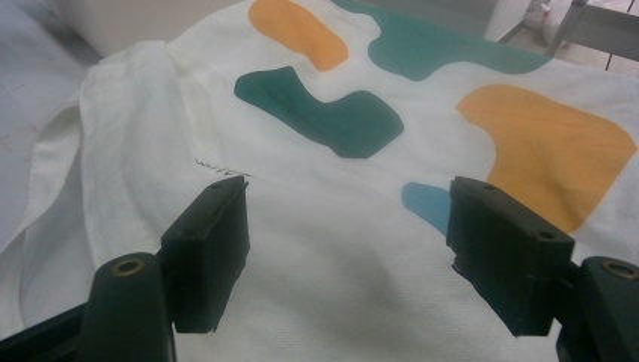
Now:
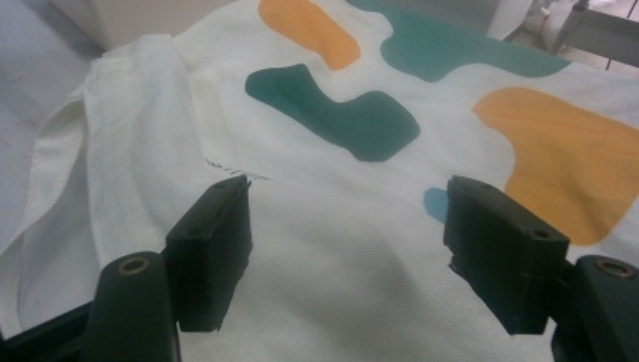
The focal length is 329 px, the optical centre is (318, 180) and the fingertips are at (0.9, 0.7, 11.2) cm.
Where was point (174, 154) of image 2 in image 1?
[164, 154]
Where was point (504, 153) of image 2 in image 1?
[485, 148]
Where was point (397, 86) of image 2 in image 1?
[383, 86]
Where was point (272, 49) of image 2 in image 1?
[261, 52]
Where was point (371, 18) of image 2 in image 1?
[359, 20]
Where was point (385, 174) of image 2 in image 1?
[366, 170]
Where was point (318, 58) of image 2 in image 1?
[306, 60]
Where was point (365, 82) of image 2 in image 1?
[352, 82]
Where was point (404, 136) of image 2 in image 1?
[388, 134]
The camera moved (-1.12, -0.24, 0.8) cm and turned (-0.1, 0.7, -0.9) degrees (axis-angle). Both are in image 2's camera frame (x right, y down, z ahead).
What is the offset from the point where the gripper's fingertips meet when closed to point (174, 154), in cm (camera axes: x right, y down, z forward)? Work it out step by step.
Match in image 1: (164, 154)
Lens distortion: small
Without the rotation = (164, 154) rotated by (0.1, -0.7, 0.9) degrees = (159, 151)
Shift in x = 159 − 174 = -15 px
Pixels from centre = 159 − 318 = -159 px
Depth = (focal length × move right − pixels from centre × move ahead) / shift = (329 × (-1.12) − (-159) × 0.8) / (-15) = (-368.48 − (-127.2)) / (-15) = -241.28 / (-15) = 16.1 cm
Right of the camera = (x − centre x) × depth / focal length = (174 − 318) × 16.1 / 329 = -7.0 cm
Down from the camera = (y − centre y) × depth / focal length = (154 − 180) × 16.1 / 329 = -1.3 cm
From the fingertips = (right, down, depth) − fingertips = (-7.0, -1.3, 16.1) − (0.9, 0.7, 11.2) = (-7.9, -2.0, 4.9) cm
Between the fingers? no
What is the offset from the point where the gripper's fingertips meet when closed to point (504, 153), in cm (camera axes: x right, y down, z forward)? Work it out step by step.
Match in image 1: (485, 148)
Lens distortion: small
Without the rotation = (485, 148) rotated by (0.1, -0.7, 0.9) degrees = (480, 150)
Shift in x = 480 − 504 = -24 px
Pixels from centre = 480 − 318 = 162 px
Depth = (focal length × move right − pixels from centre × move ahead) / shift = (329 × (-1.12) − 162 × 0.8) / (-24) = (-368.48 − 129.6) / (-24) = -498.08 / (-24) = 20.8 cm
Right of the camera = (x − centre x) × depth / focal length = (504 − 318) × 20.8 / 329 = 11.8 cm
Down from the camera = (y − centre y) × depth / focal length = (153 − 180) × 20.8 / 329 = -1.7 cm
From the fingertips = (right, down, depth) − fingertips = (11.8, -1.7, 20.8) − (0.9, 0.7, 11.2) = (10.9, -2.4, 9.6) cm
Between the fingers? no
